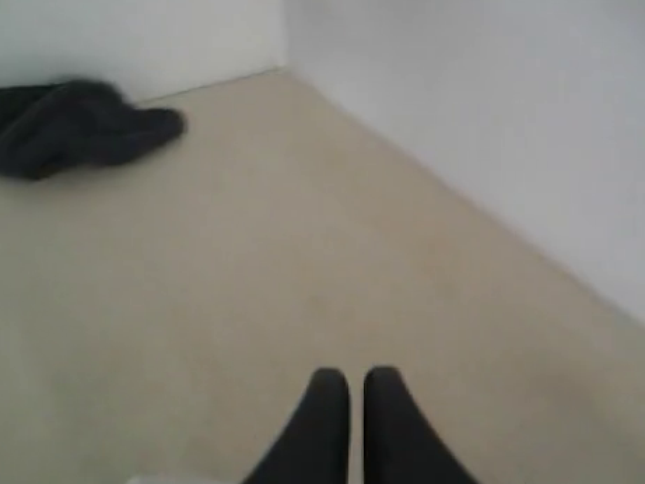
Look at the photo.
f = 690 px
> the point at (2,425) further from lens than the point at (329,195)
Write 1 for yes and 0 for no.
0
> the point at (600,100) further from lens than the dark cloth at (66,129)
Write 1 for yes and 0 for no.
0
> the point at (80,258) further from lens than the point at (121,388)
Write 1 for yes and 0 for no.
1
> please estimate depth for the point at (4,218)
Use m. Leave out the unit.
0.649
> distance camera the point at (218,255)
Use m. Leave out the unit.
0.608
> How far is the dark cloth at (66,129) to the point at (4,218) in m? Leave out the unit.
0.116
